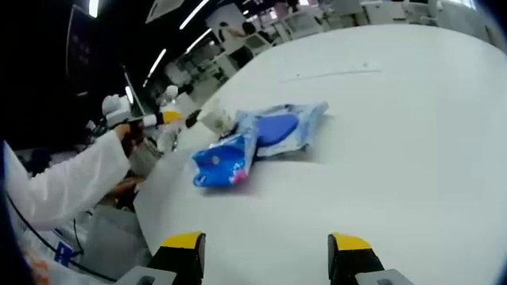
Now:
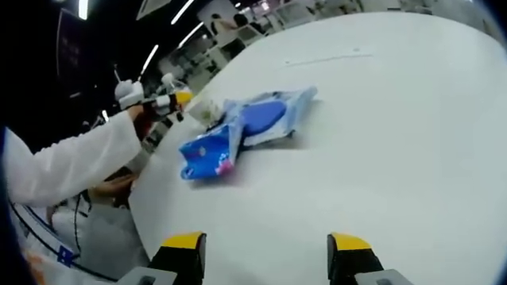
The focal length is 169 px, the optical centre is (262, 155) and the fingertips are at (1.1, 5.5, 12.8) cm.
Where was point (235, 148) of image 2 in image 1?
[250, 158]
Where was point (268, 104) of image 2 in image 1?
[281, 116]
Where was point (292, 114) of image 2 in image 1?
[305, 128]
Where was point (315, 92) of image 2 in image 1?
[326, 107]
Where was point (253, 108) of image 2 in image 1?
[266, 120]
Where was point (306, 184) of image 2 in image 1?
[318, 195]
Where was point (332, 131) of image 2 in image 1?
[343, 145]
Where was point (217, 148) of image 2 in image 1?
[230, 157]
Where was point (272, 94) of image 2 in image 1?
[284, 106]
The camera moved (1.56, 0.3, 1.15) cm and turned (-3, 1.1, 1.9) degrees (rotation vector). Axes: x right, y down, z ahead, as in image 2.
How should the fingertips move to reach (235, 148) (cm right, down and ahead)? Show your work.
In image 1: (250, 158)
Lens distortion: small
Corrected for the turn = (250, 158) rotated by (3, -1.1, -1.9) degrees = (247, 150)
Shift in x = 247 - 235 = 12 px
Pixels from centre = 247 - 262 = -15 px
Depth = (focal length · move right - pixels from centre · move ahead) / shift = (169 · 1.56 - (-15) · 1.15) / 12 = (263.64 - (-17.25)) / 12 = 280.89 / 12 = 23.4 cm
Right of the camera ≈ -3.9 cm
Down from the camera ≈ -1.0 cm
Offset = (right, down, depth) - fingertips = (-3.9, -1.0, 23.4) - (1.1, 5.5, 12.8) = (-5.0, -6.5, 10.6) cm
Is that point where the fingertips would close? no
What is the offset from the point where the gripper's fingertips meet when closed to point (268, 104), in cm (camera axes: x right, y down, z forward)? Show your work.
In image 1: (281, 116)
Lens distortion: small
Corrected for the turn = (281, 116) rotated by (3, -1.1, -1.9) degrees = (276, 106)
Shift in x = 276 - 268 = 8 px, too small to triangulate
Depth ≈ 30.1 cm
Right of the camera ≈ 1.2 cm
Down from the camera ≈ -9.4 cm
Offset = (right, down, depth) - fingertips = (1.2, -9.4, 30.1) - (1.1, 5.5, 12.8) = (0.1, -14.9, 17.3) cm
Is that point where the fingertips would close? no
